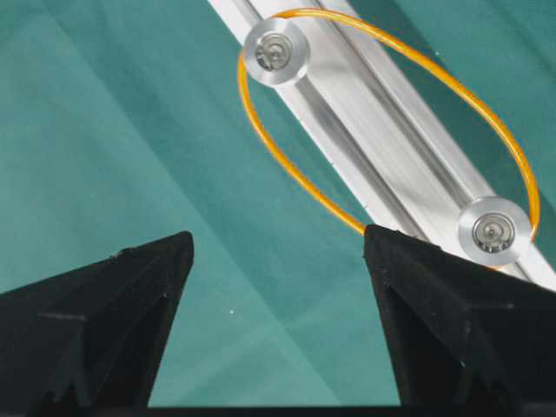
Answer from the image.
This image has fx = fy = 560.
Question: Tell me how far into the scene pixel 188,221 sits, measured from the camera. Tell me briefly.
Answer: It's roughly 36.6 cm from the lens.

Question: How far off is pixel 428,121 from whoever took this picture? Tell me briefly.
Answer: About 30.1 cm from the camera.

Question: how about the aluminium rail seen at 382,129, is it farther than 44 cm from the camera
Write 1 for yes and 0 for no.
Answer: 0

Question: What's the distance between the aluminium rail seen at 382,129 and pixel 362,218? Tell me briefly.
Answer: roughly 5.9 cm

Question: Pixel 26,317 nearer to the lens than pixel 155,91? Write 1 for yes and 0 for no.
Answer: 1

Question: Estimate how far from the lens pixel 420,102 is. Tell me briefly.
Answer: About 30.1 cm from the camera.

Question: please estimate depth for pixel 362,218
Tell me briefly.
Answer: Somewhere near 34.0 cm.

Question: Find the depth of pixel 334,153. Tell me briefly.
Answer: Looks like 31.4 cm.

